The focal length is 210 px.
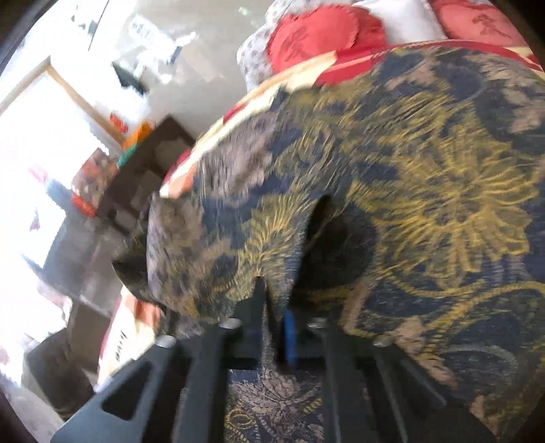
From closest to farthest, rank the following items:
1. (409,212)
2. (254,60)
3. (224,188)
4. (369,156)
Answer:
(409,212)
(369,156)
(224,188)
(254,60)

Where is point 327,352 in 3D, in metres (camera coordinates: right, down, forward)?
(0.018, 0.041, 0.060)

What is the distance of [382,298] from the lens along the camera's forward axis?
8.3cm

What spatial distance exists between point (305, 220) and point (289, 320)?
0.058 metres

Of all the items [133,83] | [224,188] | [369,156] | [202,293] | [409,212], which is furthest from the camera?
[133,83]

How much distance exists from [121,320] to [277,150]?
34.0 centimetres

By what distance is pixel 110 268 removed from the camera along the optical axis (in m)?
1.668

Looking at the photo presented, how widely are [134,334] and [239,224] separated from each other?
228mm

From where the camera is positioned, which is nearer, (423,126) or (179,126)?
(423,126)

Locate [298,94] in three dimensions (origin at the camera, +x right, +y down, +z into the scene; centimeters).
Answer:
(2.4, -12.7, 16.8)

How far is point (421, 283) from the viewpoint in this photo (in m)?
0.072

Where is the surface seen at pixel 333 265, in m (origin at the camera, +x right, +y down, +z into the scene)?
(0.031, 0.019, 0.105)

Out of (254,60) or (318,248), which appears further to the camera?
(254,60)

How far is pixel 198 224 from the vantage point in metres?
0.199

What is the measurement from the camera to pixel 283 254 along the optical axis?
0.393 ft

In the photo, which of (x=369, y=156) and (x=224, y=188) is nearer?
(x=369, y=156)

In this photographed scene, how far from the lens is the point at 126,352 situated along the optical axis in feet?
0.673

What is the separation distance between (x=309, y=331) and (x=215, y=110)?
5.046ft

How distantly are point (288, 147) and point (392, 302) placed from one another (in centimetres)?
12.6

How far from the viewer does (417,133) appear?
8.4 centimetres

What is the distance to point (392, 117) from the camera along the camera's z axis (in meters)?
0.096

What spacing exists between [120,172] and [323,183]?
1.521 meters

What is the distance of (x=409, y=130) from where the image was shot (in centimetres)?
8.7
